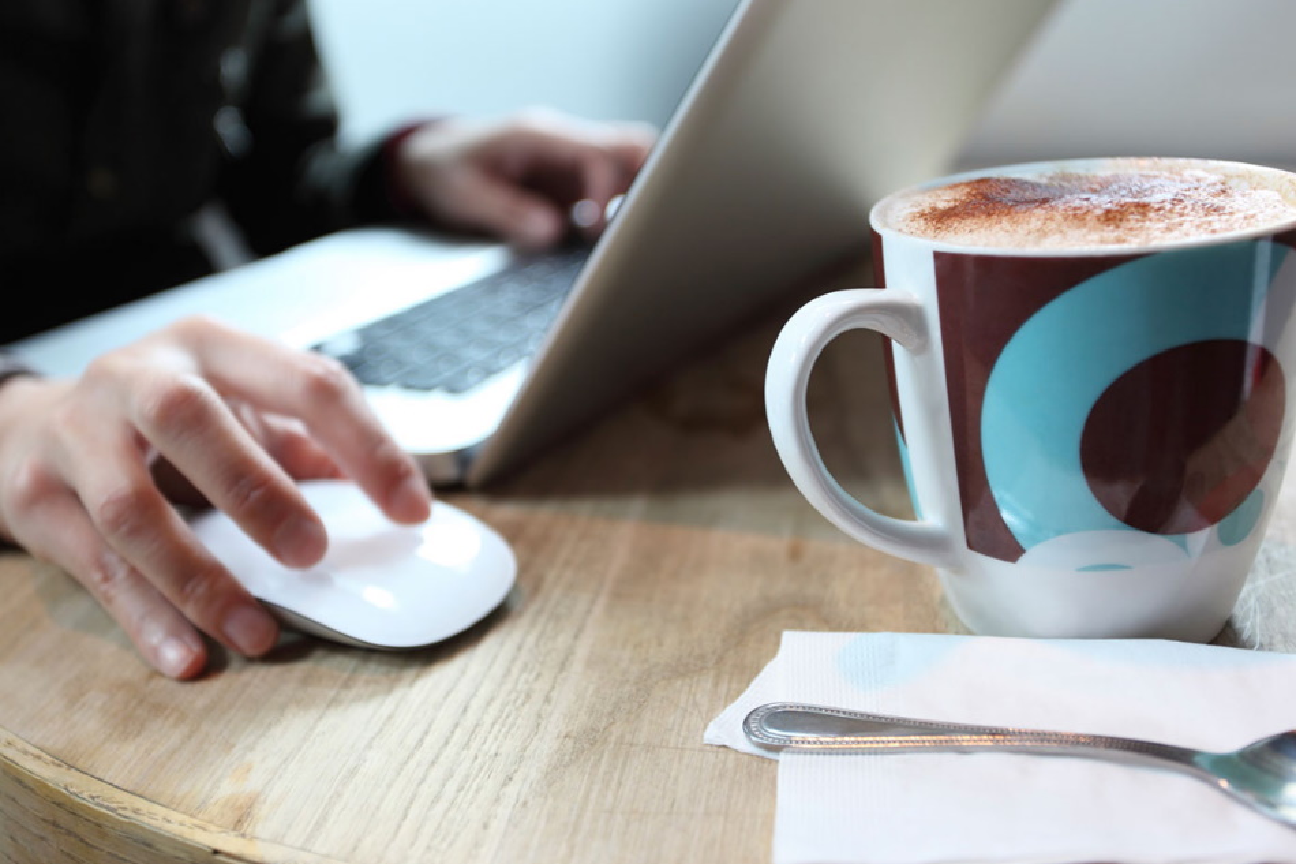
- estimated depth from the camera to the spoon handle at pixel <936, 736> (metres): 0.277
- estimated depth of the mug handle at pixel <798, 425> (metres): 0.294
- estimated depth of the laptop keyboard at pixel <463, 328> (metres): 0.529
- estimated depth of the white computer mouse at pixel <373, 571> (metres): 0.350
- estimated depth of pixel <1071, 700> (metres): 0.284
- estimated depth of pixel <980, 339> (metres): 0.283
